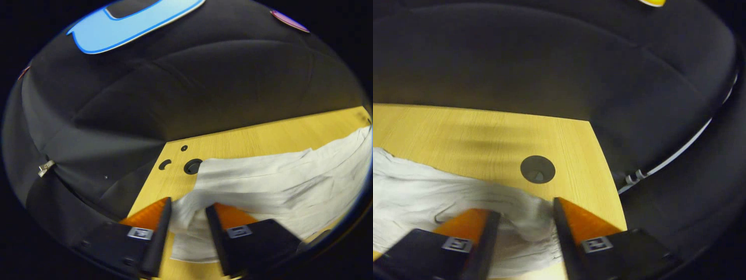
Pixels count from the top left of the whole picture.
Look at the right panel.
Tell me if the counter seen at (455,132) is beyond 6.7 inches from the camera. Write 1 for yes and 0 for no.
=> 1
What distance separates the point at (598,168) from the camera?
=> Approx. 10.5 inches.
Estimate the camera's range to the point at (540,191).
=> Approx. 8.2 inches.
